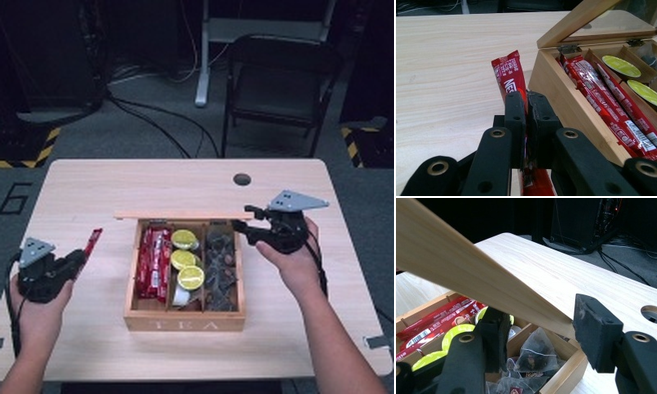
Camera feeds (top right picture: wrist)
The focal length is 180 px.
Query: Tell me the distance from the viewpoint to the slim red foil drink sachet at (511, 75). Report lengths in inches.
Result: about 5 inches
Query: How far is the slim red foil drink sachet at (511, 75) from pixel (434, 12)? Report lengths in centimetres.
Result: about 202 centimetres
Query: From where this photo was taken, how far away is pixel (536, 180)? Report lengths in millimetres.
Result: about 81 millimetres
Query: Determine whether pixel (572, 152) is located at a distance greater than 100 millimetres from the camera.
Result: no
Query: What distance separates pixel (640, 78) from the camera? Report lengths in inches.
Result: about 11 inches
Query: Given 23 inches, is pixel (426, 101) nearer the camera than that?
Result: yes
